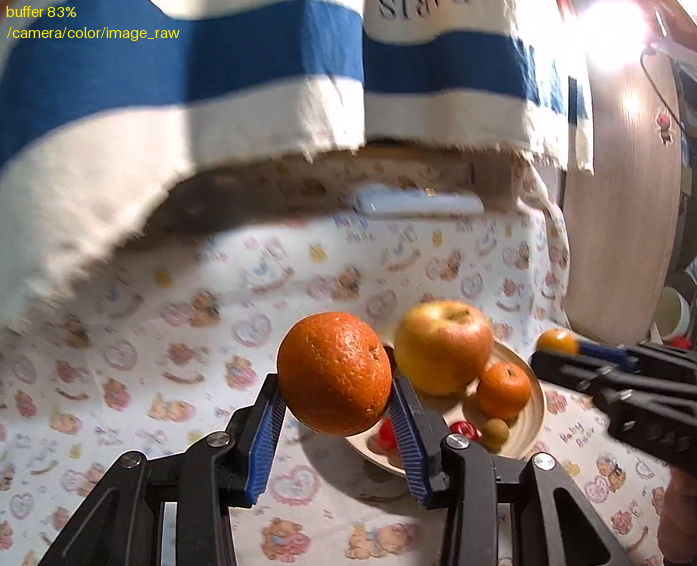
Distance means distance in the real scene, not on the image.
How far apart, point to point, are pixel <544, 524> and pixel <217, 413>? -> 0.263m.
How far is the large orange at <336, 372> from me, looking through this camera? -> 0.097m.
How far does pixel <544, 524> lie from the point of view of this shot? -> 0.040m.
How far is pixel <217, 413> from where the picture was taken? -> 0.237m.
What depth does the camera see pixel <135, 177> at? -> 0.109m.
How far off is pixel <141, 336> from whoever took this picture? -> 0.219m.
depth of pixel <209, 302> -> 0.238m.
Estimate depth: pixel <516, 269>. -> 0.376m.
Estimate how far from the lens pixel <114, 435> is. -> 0.190m.
